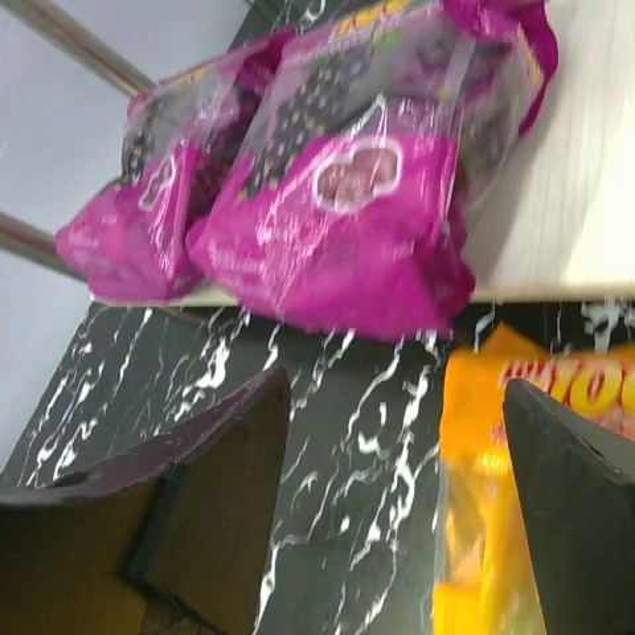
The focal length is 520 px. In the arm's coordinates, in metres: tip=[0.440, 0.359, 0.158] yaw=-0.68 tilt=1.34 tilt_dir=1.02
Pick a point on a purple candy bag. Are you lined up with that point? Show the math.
Purple candy bag: at (187, 126)
Spot straight below the gripper: (482, 435)
Gap right in the image ≈ -0.123 m
Gap up in the image ≈ 0.164 m
Image right, in the arm's axes = (cos(yaw), sin(yaw)) = (cos(-0.68), sin(-0.68)) = (0.778, -0.629)
Image up, in the arm's axes = (-sin(yaw), cos(yaw)) = (0.629, 0.778)
Move = gap right · image right + gap up · image up = -0.123 · (0.778, -0.629) + 0.164 · (0.629, 0.778) = (0.007, 0.205) m
Goal = tip + move = (0.440, 0.359) + (0.007, 0.205) = (0.447, 0.564) m
Distance to move = √(0.007² + 0.205²) = 0.205 m
Lined up (within 0.02 m)? 0.205 ≥ 0.02, so no
